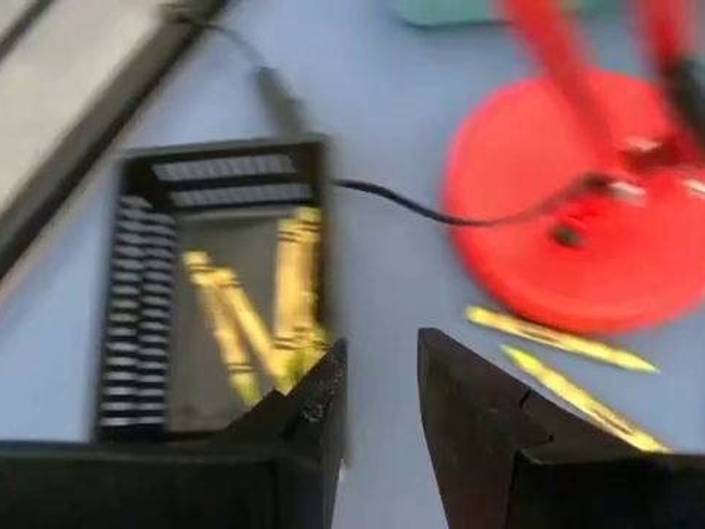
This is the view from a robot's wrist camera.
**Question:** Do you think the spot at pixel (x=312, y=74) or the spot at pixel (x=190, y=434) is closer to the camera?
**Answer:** the spot at pixel (x=190, y=434)

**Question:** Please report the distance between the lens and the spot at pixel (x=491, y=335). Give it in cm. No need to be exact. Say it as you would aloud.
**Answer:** twenty-five centimetres

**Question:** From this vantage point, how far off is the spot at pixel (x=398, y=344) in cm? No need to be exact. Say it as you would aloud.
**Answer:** twenty-five centimetres

